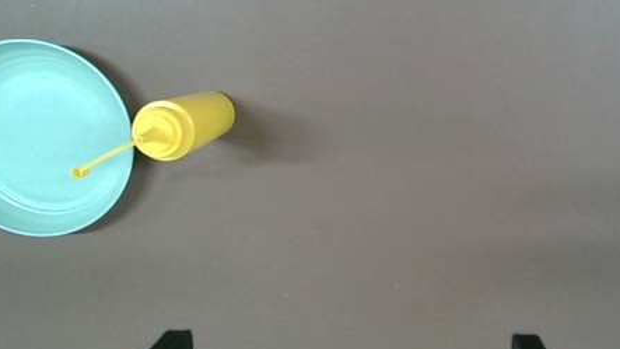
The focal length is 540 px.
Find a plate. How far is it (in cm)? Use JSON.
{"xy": [30, 111], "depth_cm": 54.9}
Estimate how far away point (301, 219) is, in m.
0.578
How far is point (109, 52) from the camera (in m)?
0.546
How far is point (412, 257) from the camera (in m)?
0.587
